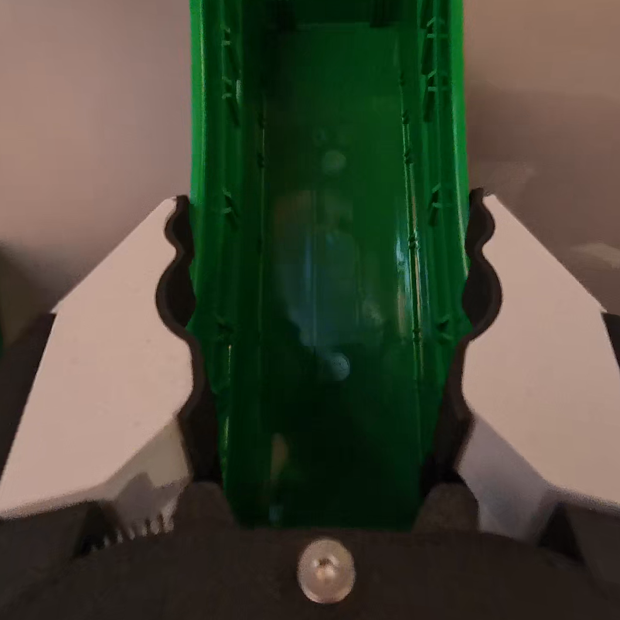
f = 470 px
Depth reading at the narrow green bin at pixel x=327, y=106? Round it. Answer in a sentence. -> The distance from the camera to the narrow green bin at pixel x=327, y=106 is 22 cm.
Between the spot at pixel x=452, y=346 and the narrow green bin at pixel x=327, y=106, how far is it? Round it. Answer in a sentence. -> In the real scene, the narrow green bin at pixel x=327, y=106 and the spot at pixel x=452, y=346 are separated by 13 cm, point to point.
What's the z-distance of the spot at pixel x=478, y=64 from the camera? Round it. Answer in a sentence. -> Looking through the camera, the spot at pixel x=478, y=64 is about 26 cm away.
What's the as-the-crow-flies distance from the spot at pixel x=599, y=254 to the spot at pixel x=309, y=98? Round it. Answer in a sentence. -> The straight-line distance between the spot at pixel x=599, y=254 and the spot at pixel x=309, y=98 is 19 cm.
